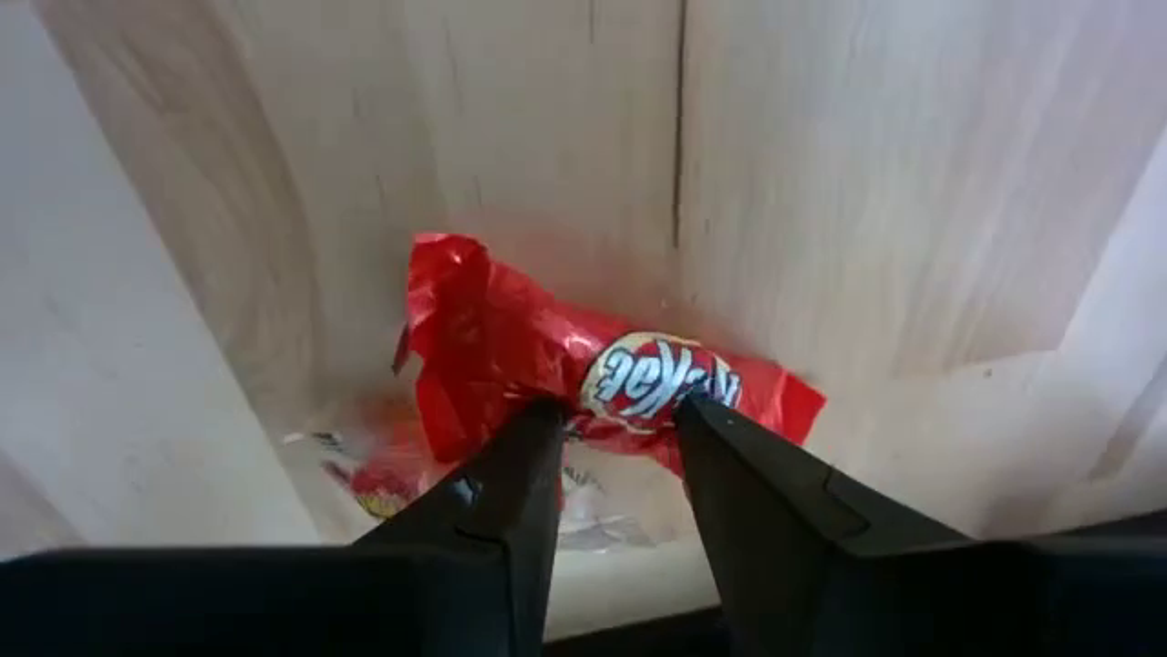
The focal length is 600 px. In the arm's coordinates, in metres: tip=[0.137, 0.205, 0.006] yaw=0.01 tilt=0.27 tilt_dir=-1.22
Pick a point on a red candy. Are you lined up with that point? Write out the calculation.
Red candy: at (513, 347)
Where the gripper would land: (636, 424)
Error right in the image ≈ -0.021 m
Error up in the image ≈ 0.019 m
Image right, in the arm's axes = (cos(yaw), sin(yaw)) = (cos(0.01), sin(0.01)) = (1.000, 0.010)
Image up, in the arm's axes = (-sin(yaw), cos(yaw)) = (-0.010, 1.000)
Move = error right × image right + error up × image up = -0.021 × (1.000, 0.010) + 0.019 × (-0.010, 1.000) = (-0.021, 0.019) m
Goal = tip + move = (0.137, 0.205) + (-0.021, 0.019) = (0.116, 0.224) m
Length of the move = √((-0.021)² + 0.019²) = 0.028 m
Lined up (within 0.02 m)? 0.028 ≥ 0.02, so no
